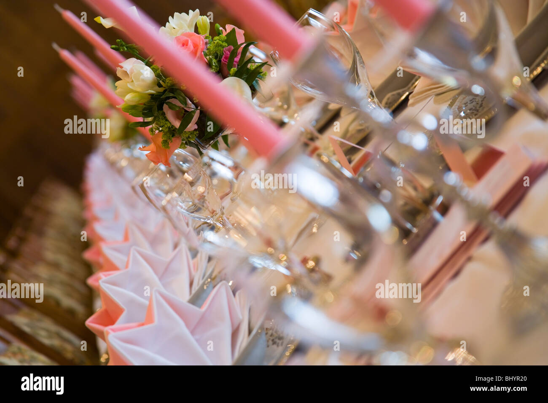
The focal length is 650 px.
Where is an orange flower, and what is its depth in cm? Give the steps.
Position in the image: (160, 150)
Opposite edges: (146, 154), (180, 143)
Size in pixels = √((180 − 146)² + (154 − 143)²) = 36 px
Real size ≈ 4.9 cm
Distance = focal length × real size ÷ size in pixels = 650 × 4.9 ÷ 36 = 88.5 cm
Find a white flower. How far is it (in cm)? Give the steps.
Position in the image: (136, 81)
Opposite edges: (128, 58), (142, 101)
Size in pixels = √((142 − 128)² + (101 − 58)²) = 45 px
Real size ≈ 5.8 cm
Distance = focal length × real size ÷ size in pixels = 650 × 5.8 ÷ 45 = 83.8 cm
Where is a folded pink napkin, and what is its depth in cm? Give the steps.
Position in the image: (181, 331)
Opposite edges: (108, 346), (244, 319)
Size in pixels = √((244 − 108)² + (346 − 319)²) = 139 px
Real size ≈ 16.7 cm
Distance = focal length × real size ÷ size in pixels = 650 × 16.7 ÷ 139 = 78.1 cm
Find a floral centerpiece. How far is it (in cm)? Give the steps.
Position in the image: (173, 96)
Opposite edges: (143, 149), (237, 27)
Size in pixels = √((237 − 143)² + (149 − 27)²) = 154 px
Real size ≈ 20.3 cm
Distance = focal length × real size ÷ size in pixels = 650 × 20.3 ÷ 154 = 85.7 cm
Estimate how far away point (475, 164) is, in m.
0.70
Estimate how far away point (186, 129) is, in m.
0.85
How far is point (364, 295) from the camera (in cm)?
46.0
